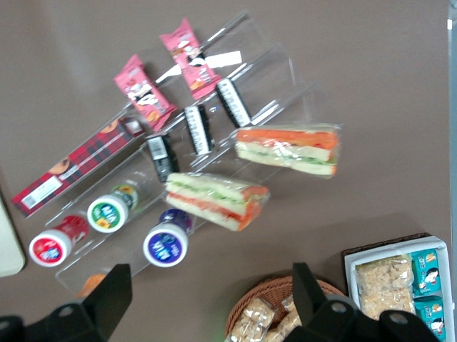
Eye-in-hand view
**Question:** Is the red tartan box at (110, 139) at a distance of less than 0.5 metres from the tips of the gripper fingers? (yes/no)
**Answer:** yes

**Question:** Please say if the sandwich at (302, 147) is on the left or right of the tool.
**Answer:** Right, as far as I can tell.

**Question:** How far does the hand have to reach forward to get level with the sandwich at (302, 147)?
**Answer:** 7.2 inches in the pointing direction.

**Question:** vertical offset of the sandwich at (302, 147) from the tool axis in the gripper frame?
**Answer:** Go 2.3 inches up.

